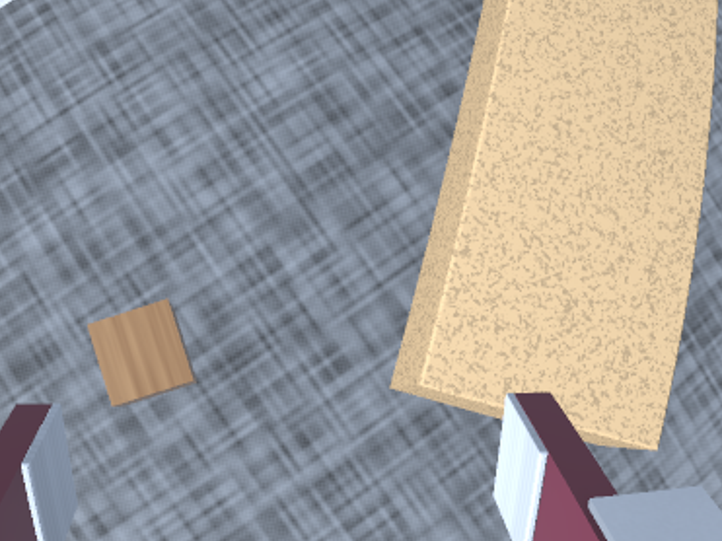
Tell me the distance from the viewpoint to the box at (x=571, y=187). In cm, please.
Estimated at 21.4 centimetres.
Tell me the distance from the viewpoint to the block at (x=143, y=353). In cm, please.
Estimated at 20.3 centimetres.
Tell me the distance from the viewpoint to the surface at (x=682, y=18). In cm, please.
Estimated at 23.2 centimetres.
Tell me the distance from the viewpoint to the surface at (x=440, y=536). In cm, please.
Estimated at 23.1 centimetres.
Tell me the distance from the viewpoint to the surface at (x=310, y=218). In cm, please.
Estimated at 24.1 centimetres.
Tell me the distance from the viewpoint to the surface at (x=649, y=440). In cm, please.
Estimated at 20.6 centimetres.
